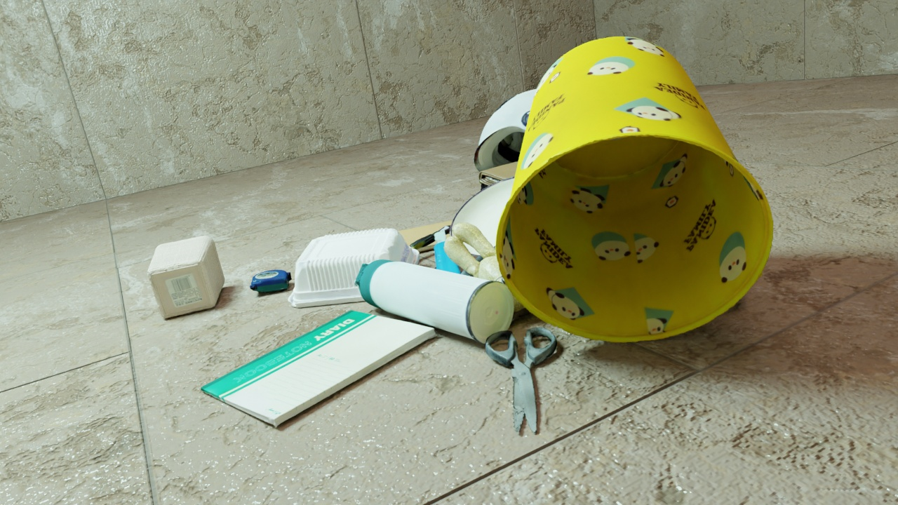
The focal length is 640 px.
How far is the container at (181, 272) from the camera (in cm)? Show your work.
Edge pixels: (177, 240), (195, 311)
True span ≈ 11.0 cm
Span in pixels = √((195 − 177)² + (311 − 240)²) = 73 px
Distance from the camera = focal length × true span ÷ span in pixels = 640 × 11.0 ÷ 73 = 96.4 cm
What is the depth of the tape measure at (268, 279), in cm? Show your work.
Edge pixels: (250, 283), (291, 279)
True span ≈ 6.2 cm
Span in pixels = √((291 − 250)² + (283 − 279)²) = 41 px
Distance from the camera = focal length × true span ÷ span in pixels = 640 × 6.2 ÷ 41 = 96.8 cm
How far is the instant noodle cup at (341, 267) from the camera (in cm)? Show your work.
Edge pixels: (294, 274), (419, 258)
True span ≈ 18.0 cm
Span in pixels = √((419 − 294)² + (274 − 258)²) = 126 px
Distance from the camera = focal length × true span ÷ span in pixels = 640 × 18.0 ÷ 126 = 91.4 cm
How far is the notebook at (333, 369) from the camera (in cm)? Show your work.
Edge pixels: (202, 389), (436, 333)
True span ≈ 25.8 cm
Span in pixels = √((436 − 202)² + (389 − 333)²) = 241 px
Distance from the camera = focal length × true span ÷ span in pixels = 640 × 25.8 ÷ 241 = 68.5 cm
